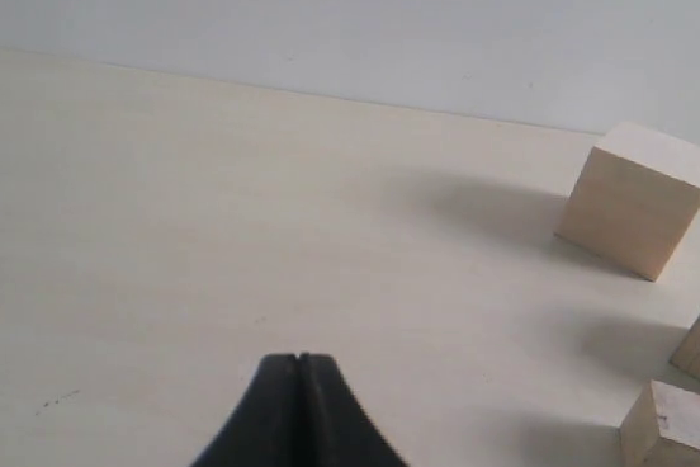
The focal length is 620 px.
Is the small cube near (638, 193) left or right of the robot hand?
right
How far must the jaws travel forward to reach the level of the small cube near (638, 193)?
around 324 millimeters
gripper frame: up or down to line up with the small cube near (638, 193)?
down
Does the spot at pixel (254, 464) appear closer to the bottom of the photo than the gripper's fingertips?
yes
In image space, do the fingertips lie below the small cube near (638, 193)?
yes
